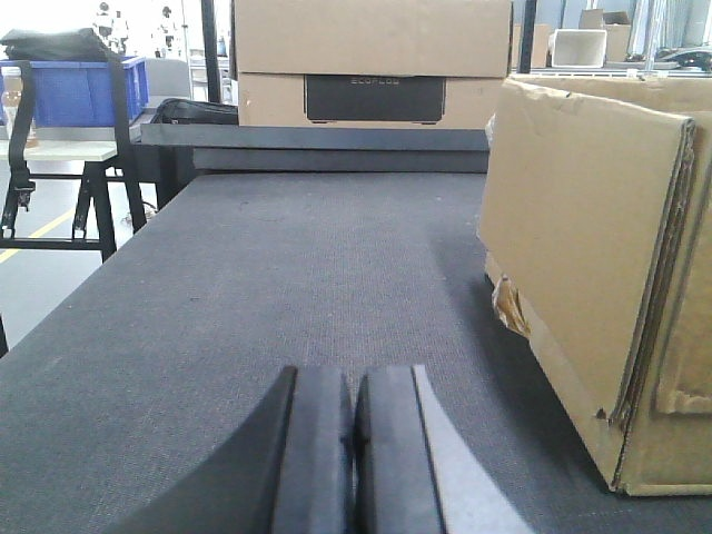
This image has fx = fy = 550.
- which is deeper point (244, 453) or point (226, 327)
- Point (226, 327).
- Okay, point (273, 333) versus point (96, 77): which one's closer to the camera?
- Point (273, 333).
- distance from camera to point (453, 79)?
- 103.3 centimeters.
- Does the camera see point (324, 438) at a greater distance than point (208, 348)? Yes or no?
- No.
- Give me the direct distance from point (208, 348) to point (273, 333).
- 5.5 centimeters.
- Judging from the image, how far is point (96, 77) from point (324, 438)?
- 165.0 centimeters.
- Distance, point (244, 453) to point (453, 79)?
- 103.6 centimeters.
